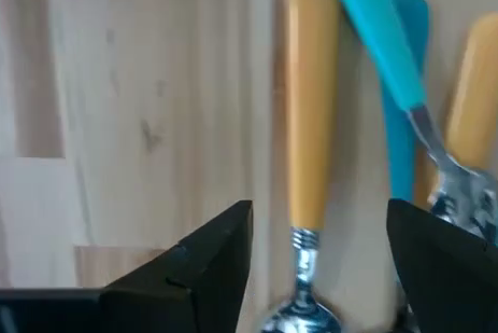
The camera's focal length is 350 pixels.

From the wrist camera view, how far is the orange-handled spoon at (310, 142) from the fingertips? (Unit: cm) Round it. About 4 centimeters
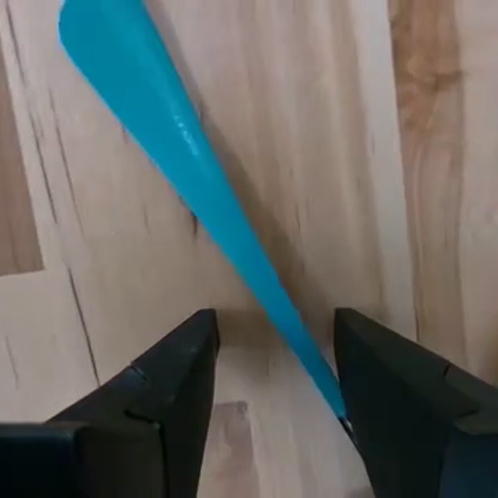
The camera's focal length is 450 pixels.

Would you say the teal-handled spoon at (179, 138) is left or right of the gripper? Left
